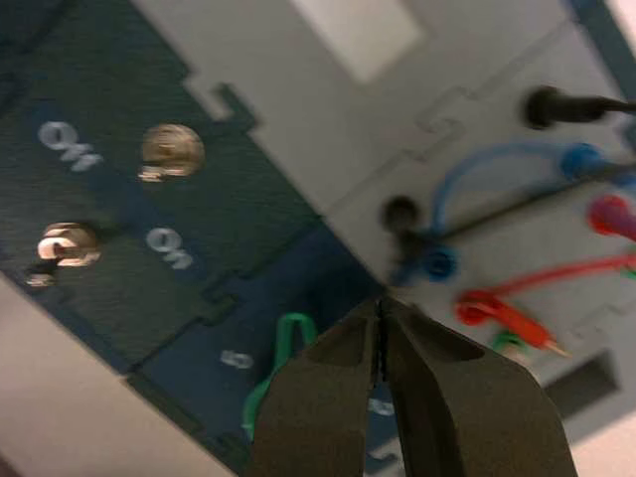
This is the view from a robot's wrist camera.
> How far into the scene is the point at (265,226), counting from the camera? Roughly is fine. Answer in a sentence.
The distance between the lens and the point at (265,226) is 15 cm.
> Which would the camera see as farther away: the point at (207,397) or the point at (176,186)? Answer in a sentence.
Between the point at (207,397) and the point at (176,186), the more distant from the lens is the point at (207,397).
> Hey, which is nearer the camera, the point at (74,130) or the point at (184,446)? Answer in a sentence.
Between the point at (74,130) and the point at (184,446), the one more in the foreground is the point at (74,130).
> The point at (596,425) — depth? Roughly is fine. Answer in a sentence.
In this image, the depth of the point at (596,425) is roughly 17 cm.
